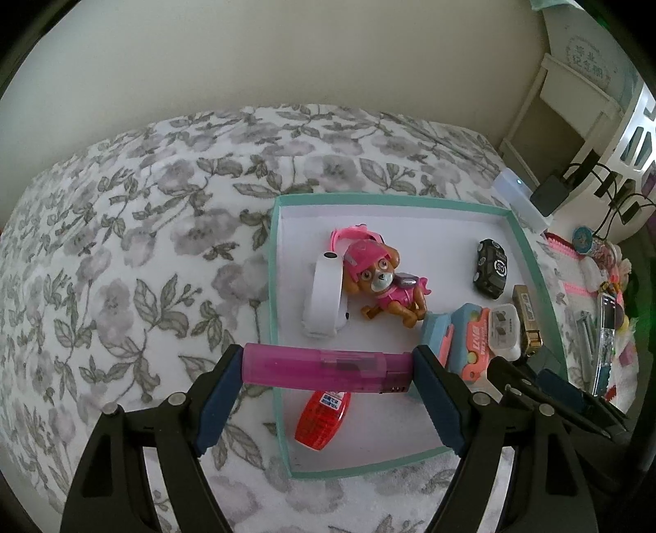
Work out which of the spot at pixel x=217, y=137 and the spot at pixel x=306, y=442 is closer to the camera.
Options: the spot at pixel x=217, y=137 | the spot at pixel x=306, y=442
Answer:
the spot at pixel x=306, y=442
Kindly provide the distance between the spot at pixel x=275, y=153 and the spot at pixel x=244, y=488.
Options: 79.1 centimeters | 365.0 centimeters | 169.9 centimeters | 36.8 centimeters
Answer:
36.8 centimeters
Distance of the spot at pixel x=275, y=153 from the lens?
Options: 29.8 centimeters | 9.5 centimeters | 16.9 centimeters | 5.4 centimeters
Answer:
29.8 centimeters
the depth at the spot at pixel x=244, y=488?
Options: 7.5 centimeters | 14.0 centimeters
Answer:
14.0 centimeters
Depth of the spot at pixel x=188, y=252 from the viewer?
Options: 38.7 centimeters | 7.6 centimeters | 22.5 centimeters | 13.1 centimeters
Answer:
22.5 centimeters
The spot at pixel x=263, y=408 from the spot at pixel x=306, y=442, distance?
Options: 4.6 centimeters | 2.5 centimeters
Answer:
4.6 centimeters
